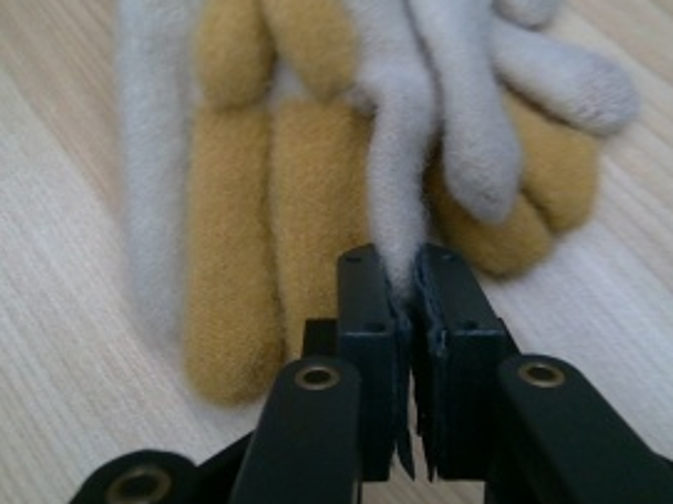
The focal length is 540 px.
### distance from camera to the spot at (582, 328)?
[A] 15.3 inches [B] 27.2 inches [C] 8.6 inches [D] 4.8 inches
[D]

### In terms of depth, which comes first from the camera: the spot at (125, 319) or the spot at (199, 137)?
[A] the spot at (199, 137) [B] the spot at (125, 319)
[A]

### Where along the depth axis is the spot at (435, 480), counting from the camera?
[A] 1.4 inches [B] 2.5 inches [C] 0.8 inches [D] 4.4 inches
[D]

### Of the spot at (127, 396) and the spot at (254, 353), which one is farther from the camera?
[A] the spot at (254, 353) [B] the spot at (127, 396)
[B]

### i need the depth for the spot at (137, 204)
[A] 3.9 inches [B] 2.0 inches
[A]

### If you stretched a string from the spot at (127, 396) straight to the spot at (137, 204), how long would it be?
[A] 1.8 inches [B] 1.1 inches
[A]

